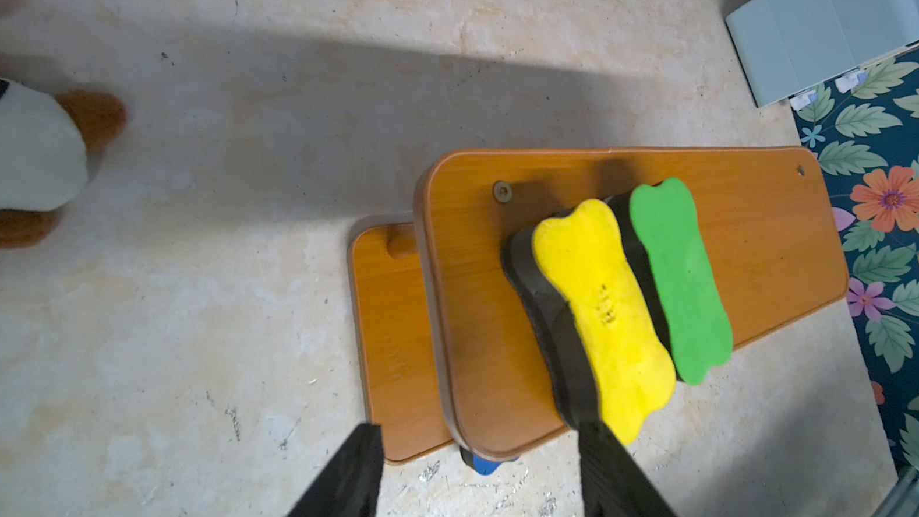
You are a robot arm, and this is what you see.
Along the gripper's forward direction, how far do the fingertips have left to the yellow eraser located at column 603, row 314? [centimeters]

Something like 3.8 centimetres.

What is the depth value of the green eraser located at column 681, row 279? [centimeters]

Roughly 15.1 centimetres from the viewpoint.

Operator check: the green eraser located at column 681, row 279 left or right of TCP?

The green eraser located at column 681, row 279? right.

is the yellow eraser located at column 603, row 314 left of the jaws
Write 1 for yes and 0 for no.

0

